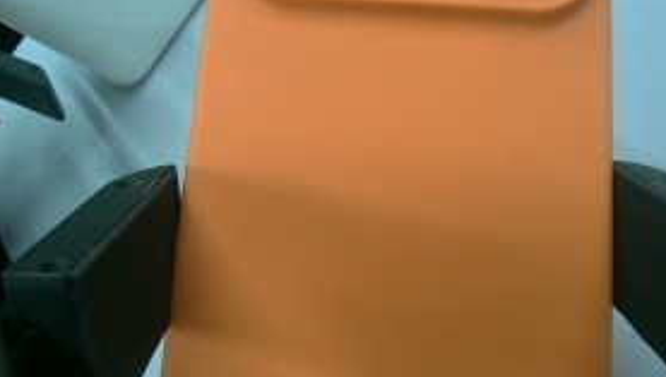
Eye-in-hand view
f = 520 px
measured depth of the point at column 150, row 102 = 33.3 centimeters
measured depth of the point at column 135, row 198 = 7.5 centimeters
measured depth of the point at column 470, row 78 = 8.4 centimeters
